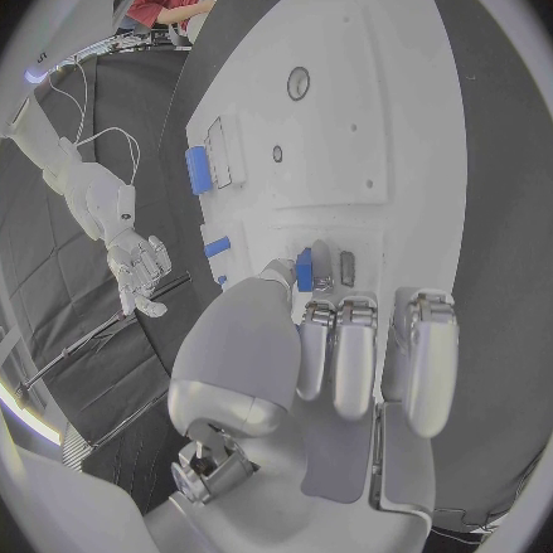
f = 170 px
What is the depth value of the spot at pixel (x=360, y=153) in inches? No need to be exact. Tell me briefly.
It's roughly 3 inches from the lens.
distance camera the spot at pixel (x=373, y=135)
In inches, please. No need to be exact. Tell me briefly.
Its depth is about 3 inches.
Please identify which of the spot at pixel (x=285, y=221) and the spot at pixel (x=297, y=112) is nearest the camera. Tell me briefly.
The spot at pixel (x=297, y=112) is closest.
